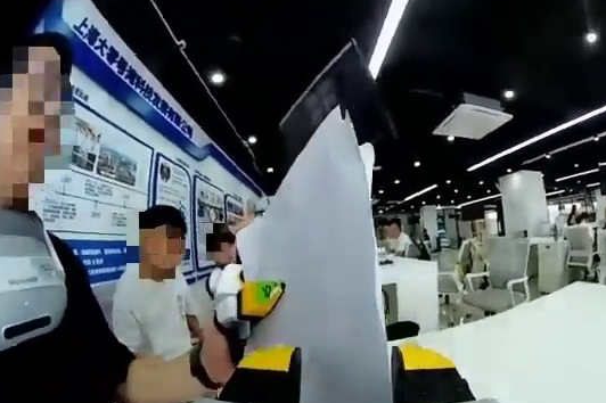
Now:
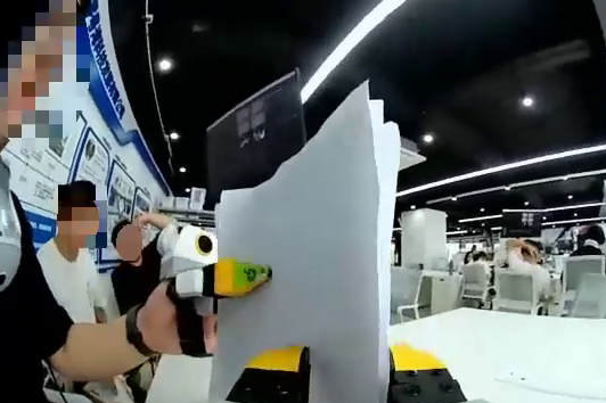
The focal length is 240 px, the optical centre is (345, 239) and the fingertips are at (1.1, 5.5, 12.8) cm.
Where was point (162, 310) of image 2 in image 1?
[216, 342]
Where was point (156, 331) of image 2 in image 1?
[216, 363]
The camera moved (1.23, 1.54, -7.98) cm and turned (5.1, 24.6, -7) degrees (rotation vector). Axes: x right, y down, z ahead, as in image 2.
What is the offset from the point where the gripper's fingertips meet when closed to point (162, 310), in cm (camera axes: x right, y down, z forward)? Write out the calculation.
Same point in image 1: (216, 342)
Lens distortion: too large to triangulate
Depth ≈ 19.7 cm
Right of the camera ≈ -20.1 cm
Down from the camera ≈ 7.7 cm
From the fingertips = (right, down, depth) - fingertips = (-20.1, 7.7, 19.7) - (1.1, 5.5, 12.8) = (-21.2, 2.2, 6.9) cm
Between the fingers? no
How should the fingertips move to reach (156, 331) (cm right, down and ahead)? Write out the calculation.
Same point in image 1: (216, 363)
Lens distortion: too large to triangulate
Depth ≈ 19.4 cm
Right of the camera ≈ -21.5 cm
Down from the camera ≈ 10.5 cm
From the fingertips = (right, down, depth) - fingertips = (-21.5, 10.5, 19.4) - (1.1, 5.5, 12.8) = (-22.6, 5.0, 6.6) cm
Between the fingers? no
